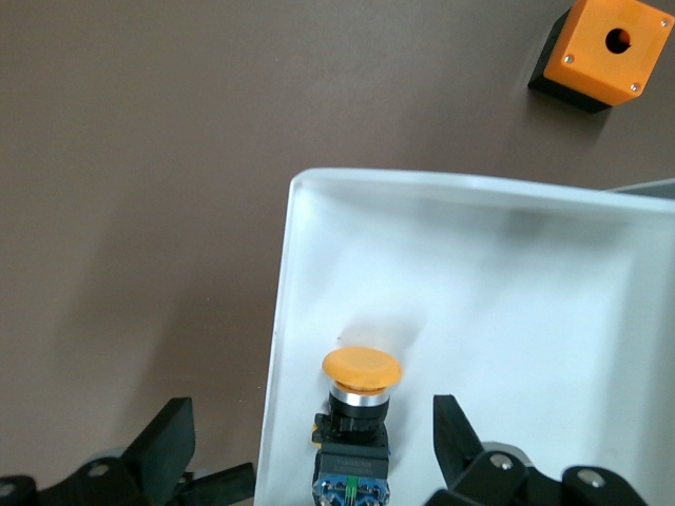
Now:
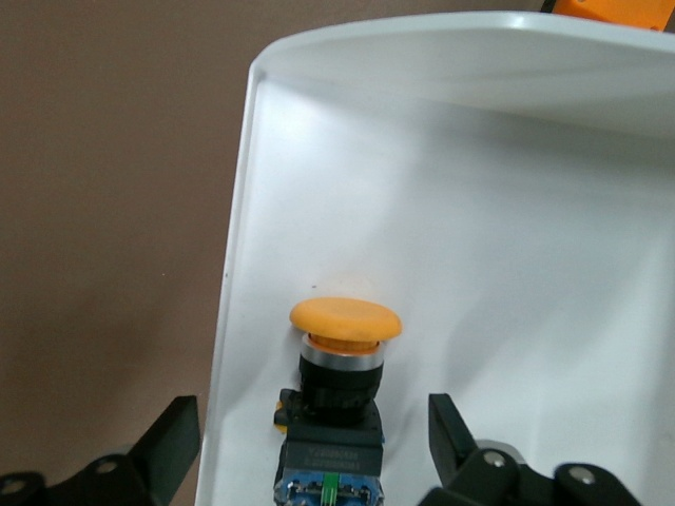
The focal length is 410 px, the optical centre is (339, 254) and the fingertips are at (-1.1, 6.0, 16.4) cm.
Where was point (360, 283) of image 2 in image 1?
[373, 335]
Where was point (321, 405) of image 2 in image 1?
[345, 429]
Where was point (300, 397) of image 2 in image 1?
[329, 421]
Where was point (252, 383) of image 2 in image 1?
[295, 409]
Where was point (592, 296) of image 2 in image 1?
[555, 343]
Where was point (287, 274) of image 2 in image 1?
[319, 329]
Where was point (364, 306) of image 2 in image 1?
[375, 357]
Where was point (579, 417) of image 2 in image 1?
[546, 436]
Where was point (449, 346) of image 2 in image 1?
[443, 381]
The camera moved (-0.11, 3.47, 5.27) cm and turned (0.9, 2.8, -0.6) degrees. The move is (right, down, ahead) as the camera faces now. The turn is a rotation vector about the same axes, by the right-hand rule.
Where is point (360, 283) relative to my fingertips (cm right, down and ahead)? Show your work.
In image 1: (373, 335)
Lens distortion: small
Corrected for the turn = (373, 335) rotated by (-0.9, -2.8, 0.6) degrees = (352, 342)
Disparity in y = 342 - 283 = 59 px
Pixels from centre = 342 - 254 = 88 px
Depth = (focal length * move down - pixels from centre * move ahead) / disparity = (410 * 3.47 - 88 * 5.27) / 59 = (1422.7 - 463.76) / 59 = 958.94 / 59 = 16.3 cm
Right of the camera = (x - centre x) * depth / focal length = (360 - 339) * 16.3 / 410 = 0.8 cm
Down from the camera = (y - centre y) * depth / focal length = (283 - 254) * 16.3 / 410 = 1.2 cm
From the fingertips = (right, down, depth) - fingertips = (0.8, 1.2, 16.3) - (-1.1, 6.0, 16.4) = (1.9, -4.8, -0.1) cm
Is that point where the fingertips would close? no
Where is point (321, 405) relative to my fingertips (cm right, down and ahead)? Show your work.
In image 1: (345, 429)
Lens distortion: small
Corrected for the turn = (345, 429) rotated by (-0.9, -2.8, 0.6) degrees = (323, 437)
Disparity in y = 437 - 405 = 32 px
Pixels from centre = 437 - 254 = 183 px
Depth = (focal length * move down - pixels from centre * move ahead) / disparity = (410 * 3.47 - 183 * 5.27) / 32 = (1422.7 - 964.41) / 32 = 458.29 / 32 = 14.3 cm
Right of the camera = (x - centre x) * depth / focal length = (321 - 339) * 14.3 / 410 = -0.6 cm
Down from the camera = (y - centre y) * depth / focal length = (405 - 254) * 14.3 / 410 = 5.3 cm
From the fingertips = (right, down, depth) - fingertips = (-0.6, 5.3, 14.3) - (-1.1, 6.0, 16.4) = (0.5, -0.7, -2.1) cm
Is that point where the fingertips would close? yes
